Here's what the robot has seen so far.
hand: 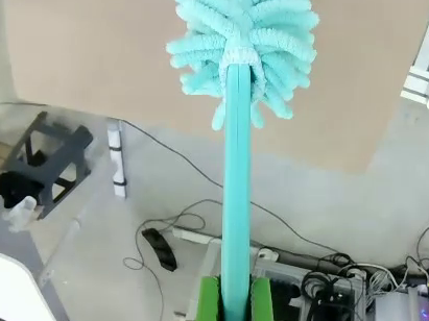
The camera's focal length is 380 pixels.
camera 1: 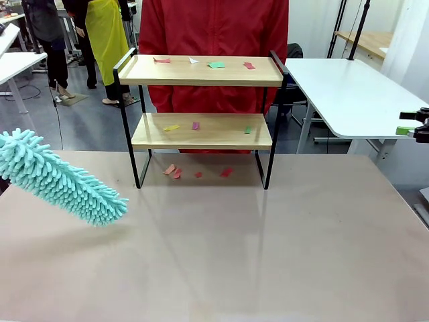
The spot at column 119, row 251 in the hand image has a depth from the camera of 2.37 m.
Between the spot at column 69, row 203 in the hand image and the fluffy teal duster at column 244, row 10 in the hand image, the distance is 2.26 m.
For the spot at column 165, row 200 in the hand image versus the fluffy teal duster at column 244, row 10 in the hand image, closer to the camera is the fluffy teal duster at column 244, row 10 in the hand image.
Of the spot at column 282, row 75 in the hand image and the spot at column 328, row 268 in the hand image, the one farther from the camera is the spot at column 328, row 268 in the hand image.
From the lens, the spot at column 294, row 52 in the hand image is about 0.15 m away.
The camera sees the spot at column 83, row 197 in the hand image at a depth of 2.13 m.
